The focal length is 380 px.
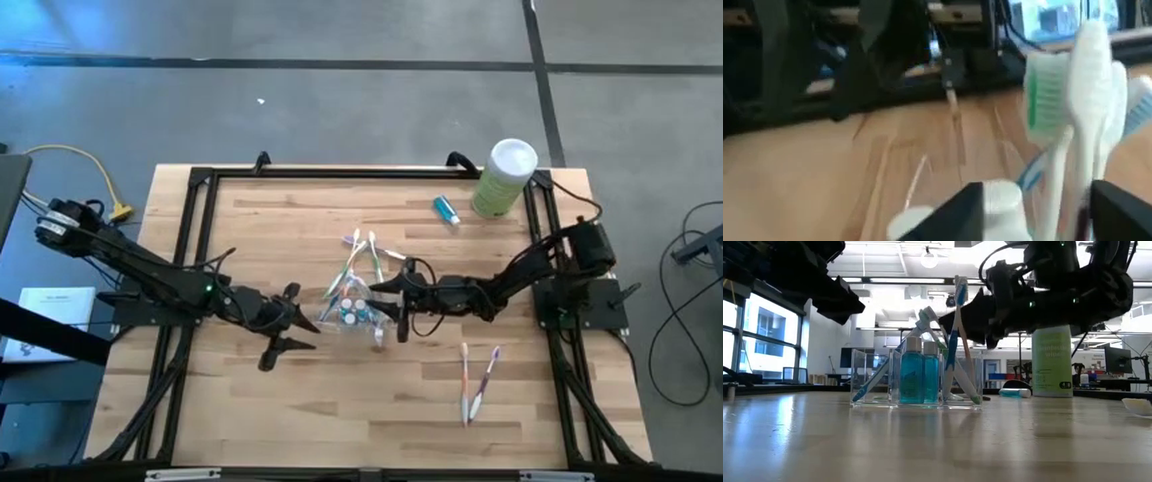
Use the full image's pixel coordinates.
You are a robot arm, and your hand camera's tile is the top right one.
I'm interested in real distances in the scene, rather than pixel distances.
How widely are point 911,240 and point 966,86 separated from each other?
0.458 meters

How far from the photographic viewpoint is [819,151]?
1.512 feet

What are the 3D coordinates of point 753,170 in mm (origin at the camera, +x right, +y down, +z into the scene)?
(-196, 55, 452)

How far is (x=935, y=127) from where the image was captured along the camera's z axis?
460mm

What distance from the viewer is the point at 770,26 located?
0.236 m

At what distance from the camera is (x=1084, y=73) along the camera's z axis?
0.098 m

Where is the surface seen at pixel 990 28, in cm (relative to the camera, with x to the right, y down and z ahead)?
(3.4, -5.9, 24.1)

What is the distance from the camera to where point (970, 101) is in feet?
1.669

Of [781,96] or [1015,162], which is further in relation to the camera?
[1015,162]

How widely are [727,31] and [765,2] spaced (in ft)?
0.203

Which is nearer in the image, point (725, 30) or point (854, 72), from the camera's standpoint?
point (854, 72)

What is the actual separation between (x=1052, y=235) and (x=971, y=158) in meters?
0.274

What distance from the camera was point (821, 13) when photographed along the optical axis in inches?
10.07

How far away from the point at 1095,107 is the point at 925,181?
273mm

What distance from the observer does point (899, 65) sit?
0.245 metres

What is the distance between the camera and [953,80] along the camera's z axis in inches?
20.85

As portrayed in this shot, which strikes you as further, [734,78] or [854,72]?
[734,78]
